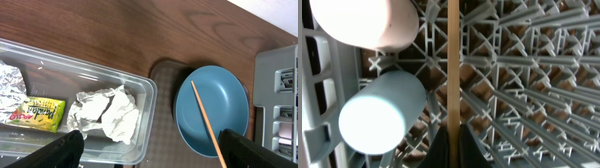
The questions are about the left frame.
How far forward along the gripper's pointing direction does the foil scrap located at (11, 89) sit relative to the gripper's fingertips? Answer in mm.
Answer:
147 mm
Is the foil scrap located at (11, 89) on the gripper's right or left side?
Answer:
left
